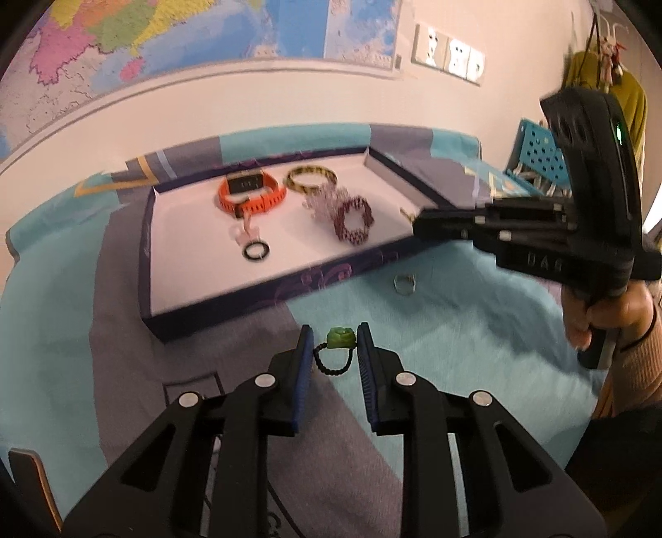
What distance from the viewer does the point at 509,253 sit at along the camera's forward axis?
108mm

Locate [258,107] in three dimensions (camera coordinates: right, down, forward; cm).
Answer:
(-10.8, -23.0, 30.4)

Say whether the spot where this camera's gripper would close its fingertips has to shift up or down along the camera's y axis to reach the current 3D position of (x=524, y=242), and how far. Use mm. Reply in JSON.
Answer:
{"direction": "up", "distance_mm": 47}

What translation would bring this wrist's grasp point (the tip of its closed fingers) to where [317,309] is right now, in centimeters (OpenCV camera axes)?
(-1.1, -0.5, 4.8)

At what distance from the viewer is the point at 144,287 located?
13.8 centimetres

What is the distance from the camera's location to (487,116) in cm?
51.8

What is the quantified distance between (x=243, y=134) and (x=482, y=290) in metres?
0.356

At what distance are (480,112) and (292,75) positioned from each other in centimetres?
51.1

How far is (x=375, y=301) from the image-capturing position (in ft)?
0.619

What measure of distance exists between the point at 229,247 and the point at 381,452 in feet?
0.632

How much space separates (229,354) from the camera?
0.478 ft

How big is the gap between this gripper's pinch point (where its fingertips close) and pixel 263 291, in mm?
55

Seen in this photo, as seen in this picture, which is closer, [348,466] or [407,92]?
[348,466]

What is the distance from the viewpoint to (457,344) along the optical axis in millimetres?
168

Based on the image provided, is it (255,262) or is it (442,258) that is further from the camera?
(442,258)

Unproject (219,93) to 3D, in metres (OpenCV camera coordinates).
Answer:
(-0.155, -0.236, 0.261)

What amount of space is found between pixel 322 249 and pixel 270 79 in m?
0.270

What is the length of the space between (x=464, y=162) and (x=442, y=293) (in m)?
0.395

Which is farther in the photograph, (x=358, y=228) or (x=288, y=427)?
(x=358, y=228)

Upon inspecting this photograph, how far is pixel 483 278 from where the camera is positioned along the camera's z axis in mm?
218

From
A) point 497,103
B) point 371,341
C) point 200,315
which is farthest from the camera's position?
point 497,103

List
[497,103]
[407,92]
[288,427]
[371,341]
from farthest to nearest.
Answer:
1. [497,103]
2. [407,92]
3. [371,341]
4. [288,427]

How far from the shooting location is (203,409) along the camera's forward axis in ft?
0.209

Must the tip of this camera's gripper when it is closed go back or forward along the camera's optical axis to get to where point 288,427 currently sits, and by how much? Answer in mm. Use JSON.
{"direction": "back", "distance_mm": 66}

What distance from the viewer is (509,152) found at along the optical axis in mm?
683

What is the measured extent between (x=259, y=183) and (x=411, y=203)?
0.183 m

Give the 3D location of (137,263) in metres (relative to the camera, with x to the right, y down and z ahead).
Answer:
(-0.179, -0.003, 0.183)
